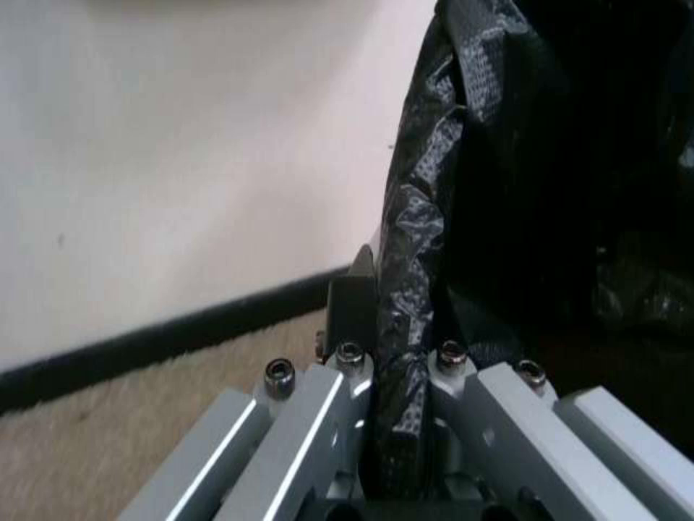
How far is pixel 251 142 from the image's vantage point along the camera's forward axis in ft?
1.28

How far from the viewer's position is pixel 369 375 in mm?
103

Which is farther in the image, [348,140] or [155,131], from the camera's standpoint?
[348,140]

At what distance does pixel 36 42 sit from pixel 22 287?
0.628 feet

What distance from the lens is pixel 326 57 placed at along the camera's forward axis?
379 mm

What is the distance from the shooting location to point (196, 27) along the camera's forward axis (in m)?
0.31

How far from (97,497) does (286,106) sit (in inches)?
14.73

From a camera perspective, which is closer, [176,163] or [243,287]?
[176,163]

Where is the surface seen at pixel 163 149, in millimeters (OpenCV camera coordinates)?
(-185, -85, 352)

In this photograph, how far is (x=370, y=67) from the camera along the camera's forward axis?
406 millimetres

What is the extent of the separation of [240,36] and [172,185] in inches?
5.43

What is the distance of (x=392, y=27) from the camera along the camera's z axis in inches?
15.46

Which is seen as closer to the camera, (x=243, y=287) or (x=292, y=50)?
(x=292, y=50)

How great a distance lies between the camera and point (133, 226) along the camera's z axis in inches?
14.81

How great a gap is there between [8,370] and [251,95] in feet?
1.19

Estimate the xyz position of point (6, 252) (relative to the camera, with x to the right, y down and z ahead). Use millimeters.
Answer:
(-322, -6, 329)

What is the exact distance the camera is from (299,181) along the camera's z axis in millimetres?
445

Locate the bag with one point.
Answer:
[412,238]
